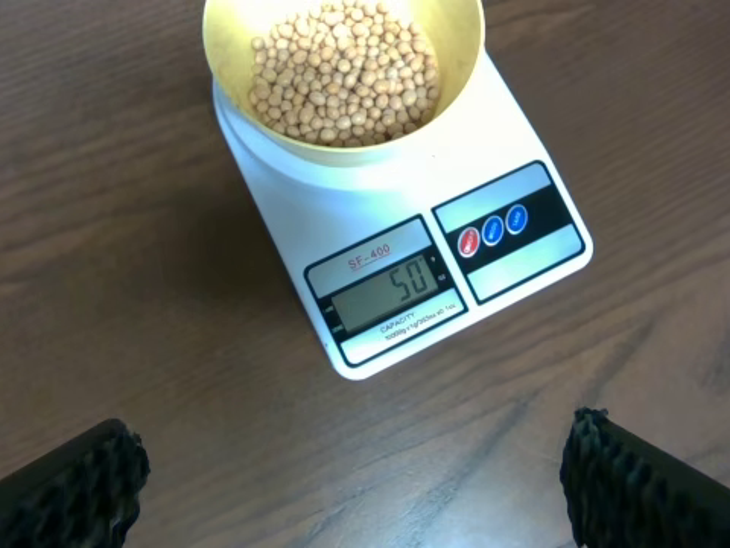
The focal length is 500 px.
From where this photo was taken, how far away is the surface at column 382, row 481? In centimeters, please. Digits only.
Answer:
24.5
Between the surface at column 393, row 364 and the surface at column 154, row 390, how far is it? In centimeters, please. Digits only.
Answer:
12.3
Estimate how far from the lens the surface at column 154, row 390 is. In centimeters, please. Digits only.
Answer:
24.9
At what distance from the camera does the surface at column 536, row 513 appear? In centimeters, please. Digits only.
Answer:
24.5
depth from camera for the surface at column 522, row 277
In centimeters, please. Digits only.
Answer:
25.8
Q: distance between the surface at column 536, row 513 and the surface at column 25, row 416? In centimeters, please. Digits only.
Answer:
26.0
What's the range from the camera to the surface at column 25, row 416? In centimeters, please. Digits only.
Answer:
24.3
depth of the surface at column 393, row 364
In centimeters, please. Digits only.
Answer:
25.9
